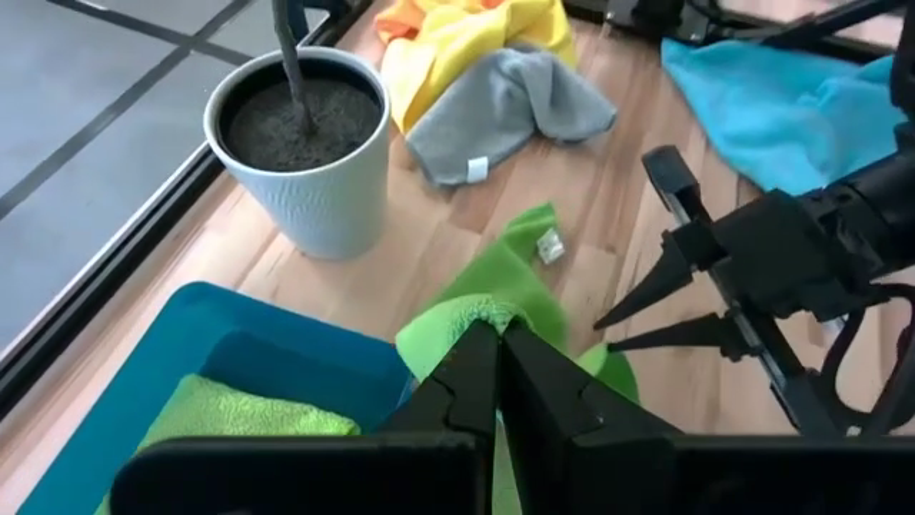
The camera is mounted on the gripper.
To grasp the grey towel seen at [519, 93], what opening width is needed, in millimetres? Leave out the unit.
103

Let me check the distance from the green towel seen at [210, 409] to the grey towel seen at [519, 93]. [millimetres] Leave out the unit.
414

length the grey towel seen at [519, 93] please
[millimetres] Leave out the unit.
197

